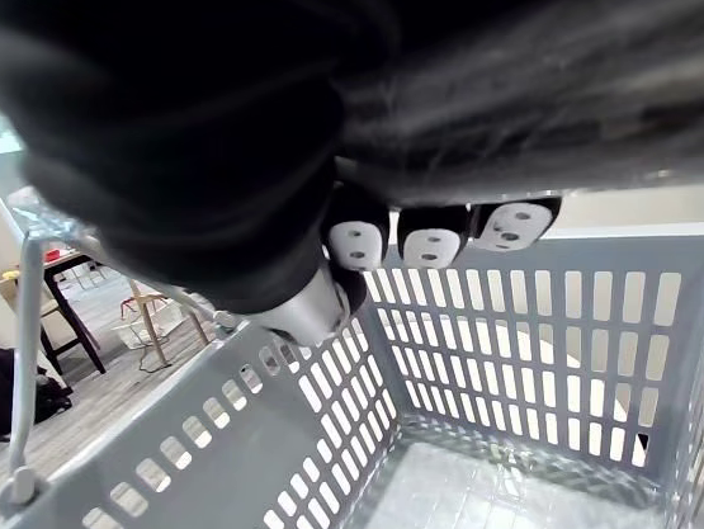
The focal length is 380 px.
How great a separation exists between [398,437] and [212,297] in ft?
1.01

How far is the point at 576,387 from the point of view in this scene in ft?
0.87

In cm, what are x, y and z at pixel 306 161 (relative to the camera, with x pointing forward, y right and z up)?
(6.5, -0.8, 1.7)

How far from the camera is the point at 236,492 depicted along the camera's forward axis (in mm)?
219

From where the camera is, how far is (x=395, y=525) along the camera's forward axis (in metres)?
0.29

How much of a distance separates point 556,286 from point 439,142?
0.19 metres

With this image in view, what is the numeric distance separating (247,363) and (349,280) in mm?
158

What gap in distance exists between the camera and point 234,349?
239mm

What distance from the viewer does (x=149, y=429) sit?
188 mm

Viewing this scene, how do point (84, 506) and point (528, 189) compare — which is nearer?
point (528, 189)

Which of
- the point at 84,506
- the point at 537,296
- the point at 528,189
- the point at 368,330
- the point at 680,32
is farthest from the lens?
the point at 368,330

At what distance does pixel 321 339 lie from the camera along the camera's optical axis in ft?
0.37

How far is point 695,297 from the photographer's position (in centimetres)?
18.5

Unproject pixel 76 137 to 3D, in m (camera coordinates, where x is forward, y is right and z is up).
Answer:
(0.051, -0.036, 0.017)

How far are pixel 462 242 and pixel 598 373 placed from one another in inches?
8.15

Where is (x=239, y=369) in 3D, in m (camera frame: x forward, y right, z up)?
(0.241, -0.071, -0.066)

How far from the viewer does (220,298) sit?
0.08 metres

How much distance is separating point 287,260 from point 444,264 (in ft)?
0.15

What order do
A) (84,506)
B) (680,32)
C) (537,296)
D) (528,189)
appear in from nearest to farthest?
(680,32)
(528,189)
(84,506)
(537,296)

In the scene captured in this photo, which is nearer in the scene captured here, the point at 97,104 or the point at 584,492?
the point at 97,104

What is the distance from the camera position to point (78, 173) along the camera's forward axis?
56 millimetres

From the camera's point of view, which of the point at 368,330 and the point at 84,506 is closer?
the point at 84,506

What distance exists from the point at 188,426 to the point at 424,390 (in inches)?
7.60
